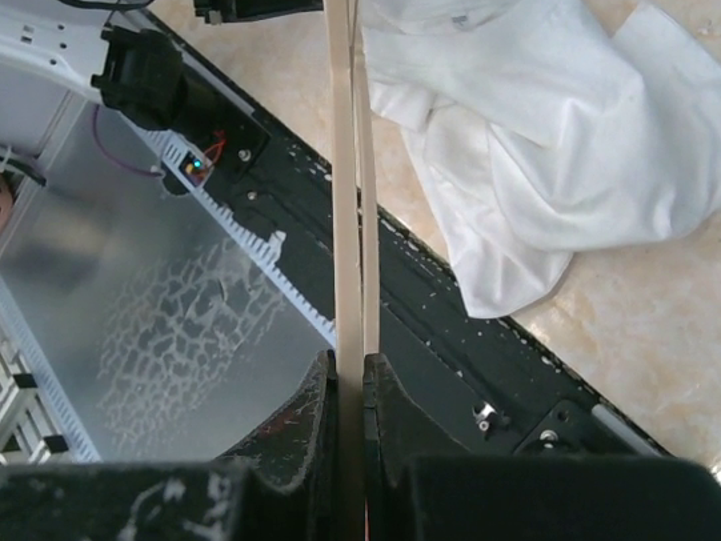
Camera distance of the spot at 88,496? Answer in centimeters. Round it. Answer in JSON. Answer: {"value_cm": 3}
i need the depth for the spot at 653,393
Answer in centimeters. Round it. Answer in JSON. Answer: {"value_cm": 38}
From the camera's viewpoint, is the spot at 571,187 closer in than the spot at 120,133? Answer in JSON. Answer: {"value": true}
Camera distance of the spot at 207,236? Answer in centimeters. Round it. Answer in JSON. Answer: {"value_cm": 63}
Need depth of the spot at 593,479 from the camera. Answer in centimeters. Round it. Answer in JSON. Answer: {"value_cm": 4}
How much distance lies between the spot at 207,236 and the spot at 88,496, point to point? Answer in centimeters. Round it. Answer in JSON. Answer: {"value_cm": 62}
